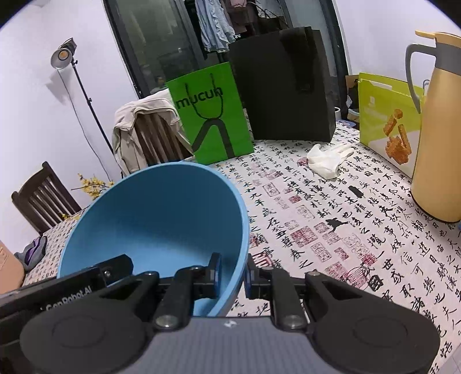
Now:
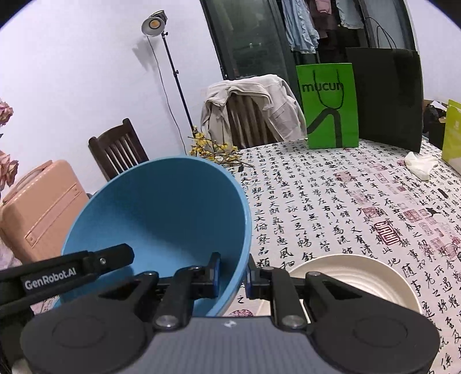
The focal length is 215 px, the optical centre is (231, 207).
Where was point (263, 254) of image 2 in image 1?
hidden
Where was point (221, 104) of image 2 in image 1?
[128, 127]
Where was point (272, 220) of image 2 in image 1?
hidden
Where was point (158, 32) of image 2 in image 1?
[67, 63]
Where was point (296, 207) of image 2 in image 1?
hidden
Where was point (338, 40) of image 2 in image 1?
[261, 31]
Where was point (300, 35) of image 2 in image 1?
[215, 35]
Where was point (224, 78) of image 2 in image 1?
[138, 95]
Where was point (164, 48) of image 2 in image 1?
[76, 77]
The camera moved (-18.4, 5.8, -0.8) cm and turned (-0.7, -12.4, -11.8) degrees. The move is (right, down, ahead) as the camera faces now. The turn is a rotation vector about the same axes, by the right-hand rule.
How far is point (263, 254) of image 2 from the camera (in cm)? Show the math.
In image 1: hidden, so can't triangulate
Depth by eye ~ 35.2 cm
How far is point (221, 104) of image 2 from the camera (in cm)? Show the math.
In image 1: (128, 127)
Lens distortion: too large to triangulate
Depth by eye ~ 118.8 cm
